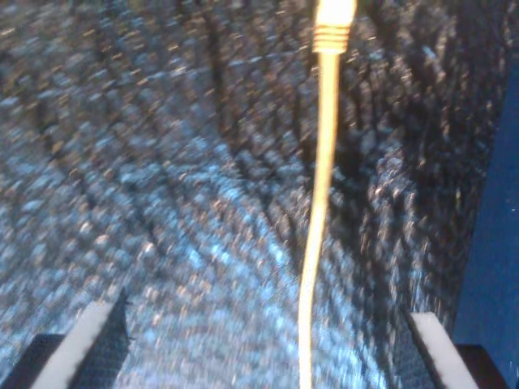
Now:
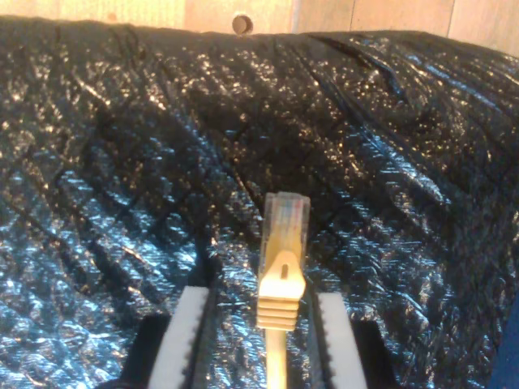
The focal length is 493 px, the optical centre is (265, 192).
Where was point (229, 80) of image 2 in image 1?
out of view
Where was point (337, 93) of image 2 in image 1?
out of view
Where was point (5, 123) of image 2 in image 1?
out of view
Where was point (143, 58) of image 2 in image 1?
out of view
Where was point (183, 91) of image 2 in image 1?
out of view
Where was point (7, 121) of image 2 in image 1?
out of view
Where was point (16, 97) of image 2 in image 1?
out of view
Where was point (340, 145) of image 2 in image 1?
out of view
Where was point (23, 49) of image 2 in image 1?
out of view
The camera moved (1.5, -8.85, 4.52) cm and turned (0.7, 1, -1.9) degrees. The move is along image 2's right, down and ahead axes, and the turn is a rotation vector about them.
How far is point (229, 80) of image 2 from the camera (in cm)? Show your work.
Same point in image 1: out of view, so can't triangulate
Depth by eye ~ 13.2 cm
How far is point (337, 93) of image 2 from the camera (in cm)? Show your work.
Same point in image 1: out of view, so can't triangulate
Depth by eye ~ 13.8 cm
